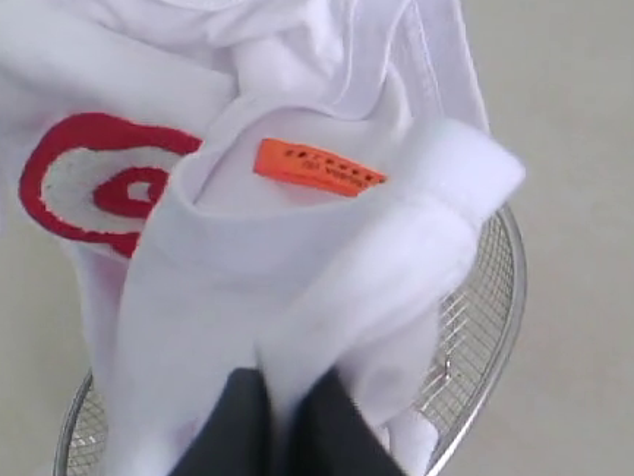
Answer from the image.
Input: How far are pixel 174,469 and pixel 494,268 from each other? (in cm) Digits only.
Output: 37.4
Input: Is pixel 174,469 at less than 6 cm from the camera?
Output: no
Input: i need the depth for pixel 488,88
(in cm) Digits only.
Output: 50.3
Input: Estimate how far from the lens pixel 248,428 is. (in cm) Digits only.
Output: 9.4
